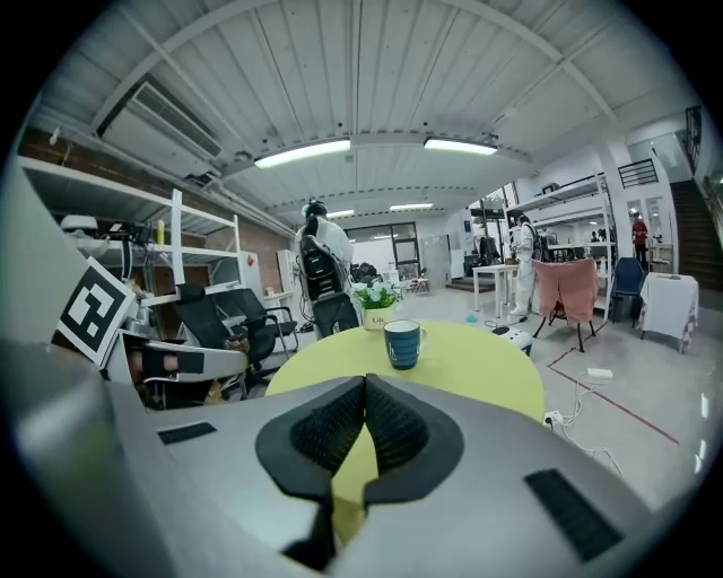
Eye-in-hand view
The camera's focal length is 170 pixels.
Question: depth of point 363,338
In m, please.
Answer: 0.57m

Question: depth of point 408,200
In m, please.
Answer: 4.31m

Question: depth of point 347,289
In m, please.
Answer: 1.28m

